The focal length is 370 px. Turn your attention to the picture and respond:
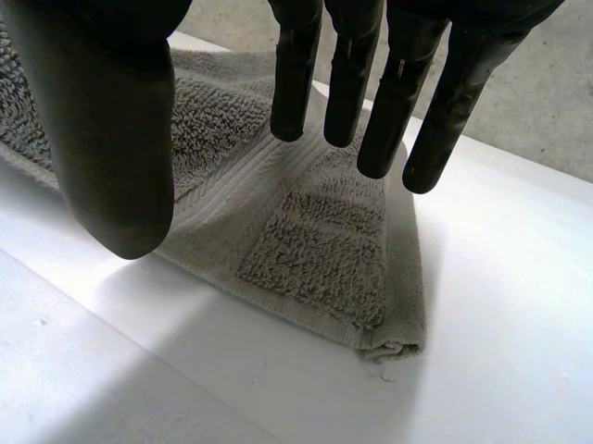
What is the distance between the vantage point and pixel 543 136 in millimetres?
494

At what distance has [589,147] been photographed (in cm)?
47.7

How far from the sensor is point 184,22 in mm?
668

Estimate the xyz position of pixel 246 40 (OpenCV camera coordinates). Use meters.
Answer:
(-0.082, -0.311, 0.630)

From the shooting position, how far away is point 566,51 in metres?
0.45

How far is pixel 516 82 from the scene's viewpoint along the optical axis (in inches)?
19.17

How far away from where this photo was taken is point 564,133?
0.48 meters

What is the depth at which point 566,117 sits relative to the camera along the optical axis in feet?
1.56

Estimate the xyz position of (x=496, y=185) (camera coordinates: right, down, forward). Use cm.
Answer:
(21.9, -3.6, 39.2)

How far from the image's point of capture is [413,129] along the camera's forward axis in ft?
1.62

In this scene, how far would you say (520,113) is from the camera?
496 millimetres

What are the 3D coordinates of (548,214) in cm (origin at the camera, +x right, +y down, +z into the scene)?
(26.1, -0.5, 36.9)

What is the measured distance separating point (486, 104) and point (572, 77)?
9.8 centimetres
